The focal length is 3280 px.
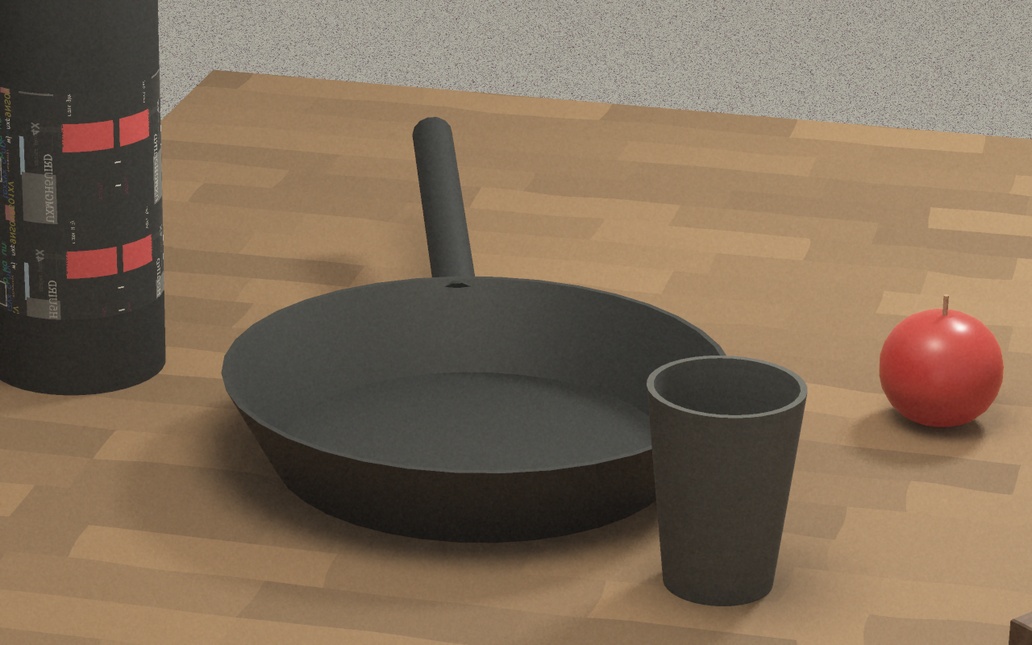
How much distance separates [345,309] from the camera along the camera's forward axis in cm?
162.6

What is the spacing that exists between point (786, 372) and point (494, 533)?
0.15 meters

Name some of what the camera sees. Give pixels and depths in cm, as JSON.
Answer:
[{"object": "cup", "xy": [722, 472], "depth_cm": 138.2}]

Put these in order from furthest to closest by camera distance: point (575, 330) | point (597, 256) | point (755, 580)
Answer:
1. point (597, 256)
2. point (575, 330)
3. point (755, 580)

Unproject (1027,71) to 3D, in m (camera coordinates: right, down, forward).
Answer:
(0.682, -0.335, 4.379)

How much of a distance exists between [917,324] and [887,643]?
242 millimetres

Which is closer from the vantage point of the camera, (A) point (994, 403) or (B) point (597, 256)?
(A) point (994, 403)

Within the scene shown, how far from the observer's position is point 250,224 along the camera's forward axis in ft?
6.05

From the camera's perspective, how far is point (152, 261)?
1.62 meters

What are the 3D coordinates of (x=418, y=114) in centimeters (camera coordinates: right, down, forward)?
(-6.0, -12.9, 203.5)

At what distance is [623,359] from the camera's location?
5.306ft

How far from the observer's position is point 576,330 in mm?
1634

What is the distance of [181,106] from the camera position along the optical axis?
2041mm

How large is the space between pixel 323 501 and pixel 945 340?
313 millimetres

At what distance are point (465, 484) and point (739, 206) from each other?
1.633 feet

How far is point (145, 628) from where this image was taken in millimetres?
1383

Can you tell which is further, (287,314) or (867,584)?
(287,314)

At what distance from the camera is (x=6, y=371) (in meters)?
1.62
